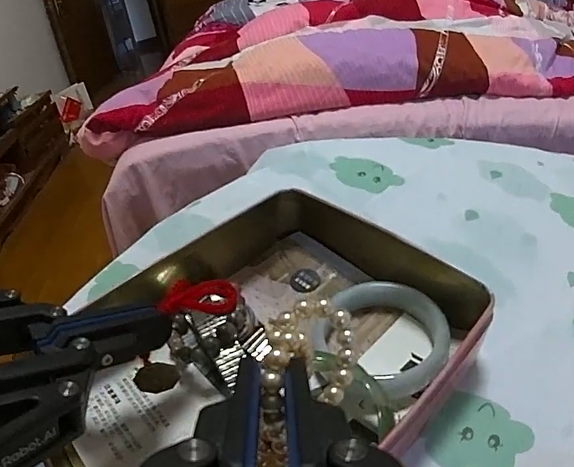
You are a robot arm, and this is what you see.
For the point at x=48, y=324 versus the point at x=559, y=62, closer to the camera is the point at x=48, y=324.
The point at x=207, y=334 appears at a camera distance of 19.8 centimetres.
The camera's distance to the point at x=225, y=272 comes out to 25.6 centimetres.
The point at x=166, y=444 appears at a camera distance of 17.2 centimetres.
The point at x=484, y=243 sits 26.1 centimetres from the camera.
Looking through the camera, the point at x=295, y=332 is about 13.4 centimetres away.
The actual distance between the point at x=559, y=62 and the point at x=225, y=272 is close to 111.4 centimetres.
